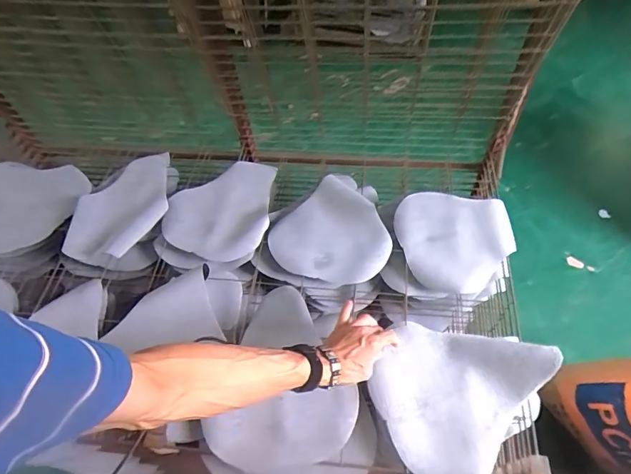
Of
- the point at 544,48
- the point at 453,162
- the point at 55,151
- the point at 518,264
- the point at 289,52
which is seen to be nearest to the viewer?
the point at 544,48

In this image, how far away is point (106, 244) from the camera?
866 mm

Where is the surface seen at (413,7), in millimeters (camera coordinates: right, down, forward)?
(152, -355, 645)

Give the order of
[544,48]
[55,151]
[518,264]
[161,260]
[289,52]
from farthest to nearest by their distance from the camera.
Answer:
[518,264]
[55,151]
[161,260]
[289,52]
[544,48]

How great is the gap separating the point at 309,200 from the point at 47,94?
26.39 inches

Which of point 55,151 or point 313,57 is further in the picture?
point 55,151

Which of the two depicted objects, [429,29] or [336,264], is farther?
[336,264]

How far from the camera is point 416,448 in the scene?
644 mm

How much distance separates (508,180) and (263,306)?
5.192ft

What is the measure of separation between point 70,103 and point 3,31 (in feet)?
0.714

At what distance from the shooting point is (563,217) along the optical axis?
6.221ft

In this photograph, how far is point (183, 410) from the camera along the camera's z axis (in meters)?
0.419

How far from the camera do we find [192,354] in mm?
432

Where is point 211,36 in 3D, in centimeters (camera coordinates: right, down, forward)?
(-18.4, -35.6, 75.4)

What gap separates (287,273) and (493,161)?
0.585 metres

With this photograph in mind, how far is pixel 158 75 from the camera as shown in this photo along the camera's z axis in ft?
2.902

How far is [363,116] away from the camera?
94.4 centimetres

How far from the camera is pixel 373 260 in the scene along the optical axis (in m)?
0.836

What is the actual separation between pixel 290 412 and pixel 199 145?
2.367 feet

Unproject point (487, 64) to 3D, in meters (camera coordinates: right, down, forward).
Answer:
(0.321, -0.320, 0.770)

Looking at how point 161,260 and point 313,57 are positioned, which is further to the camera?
point 161,260

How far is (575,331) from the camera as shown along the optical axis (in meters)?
1.506

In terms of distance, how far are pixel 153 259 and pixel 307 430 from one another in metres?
0.511
